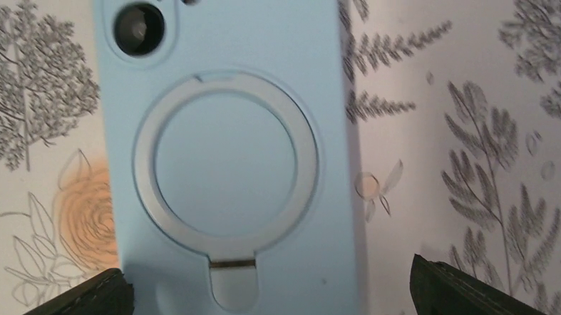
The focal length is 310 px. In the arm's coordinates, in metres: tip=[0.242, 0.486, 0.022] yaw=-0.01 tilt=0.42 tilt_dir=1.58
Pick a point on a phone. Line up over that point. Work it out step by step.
Phone: at (227, 124)
Going straight down, the gripper lands at: (277, 279)
Offset right in the image ≈ -0.014 m
Offset up in the image ≈ 0.049 m
Image right, in the arm's axes = (cos(yaw), sin(yaw)) = (cos(-0.01), sin(-0.01)) = (1.000, -0.010)
Image up, in the arm's axes = (-sin(yaw), cos(yaw)) = (0.010, 1.000)
Move = offset right · image right + offset up · image up = -0.014 · (1.000, -0.010) + 0.049 · (0.010, 1.000) = (-0.014, 0.049) m
Goal = tip + move = (0.242, 0.486) + (-0.014, 0.049) = (0.228, 0.535) m
Length of the move = √((-0.014)² + 0.049²) = 0.051 m
Lined up to begin with (within 0.02 m)? 0.051 ≥ 0.02, so no
